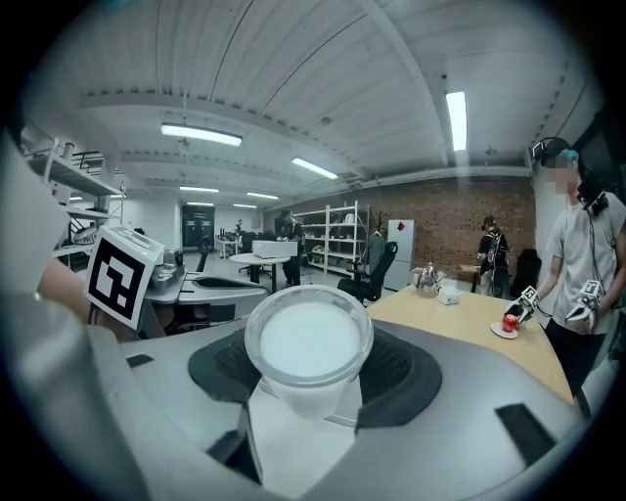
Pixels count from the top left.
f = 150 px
For point [341, 118] versus point [361, 260], the deeper object is point [361, 260].
From the camera's viewpoint, the farther of point [186, 224] and point [270, 134] is point [186, 224].
Measured from the camera, point [380, 245] is 3.0 meters away.
In the comparison between point [306, 204] and point [368, 157], the closer to the camera is point [368, 157].
The distance of point [270, 134] from point [306, 204] is about 3.8 meters.
The direct distance between point [341, 118] and point [368, 157] works out to 1.3 meters.
